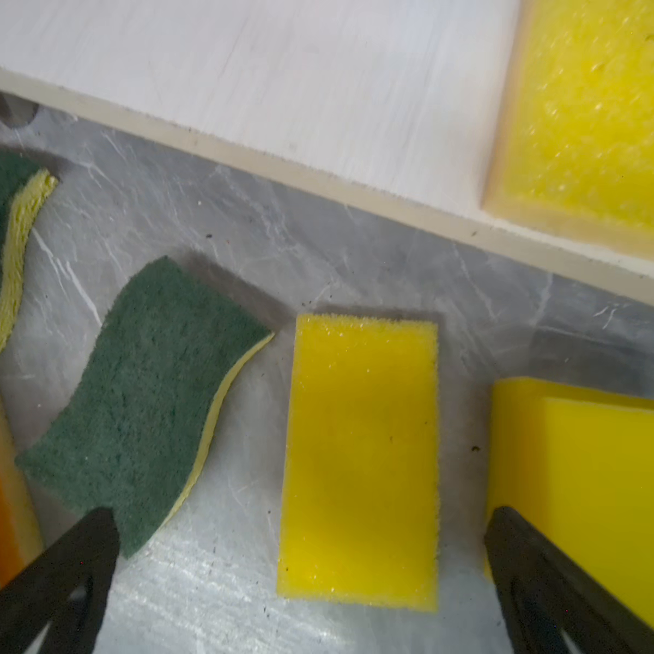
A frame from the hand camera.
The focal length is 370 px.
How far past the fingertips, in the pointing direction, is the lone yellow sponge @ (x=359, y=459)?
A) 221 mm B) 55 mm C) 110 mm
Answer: B) 55 mm
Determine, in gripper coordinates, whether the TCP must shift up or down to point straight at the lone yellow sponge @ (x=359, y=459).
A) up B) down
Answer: B) down
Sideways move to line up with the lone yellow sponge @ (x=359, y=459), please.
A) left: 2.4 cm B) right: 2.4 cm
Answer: B) right: 2.4 cm
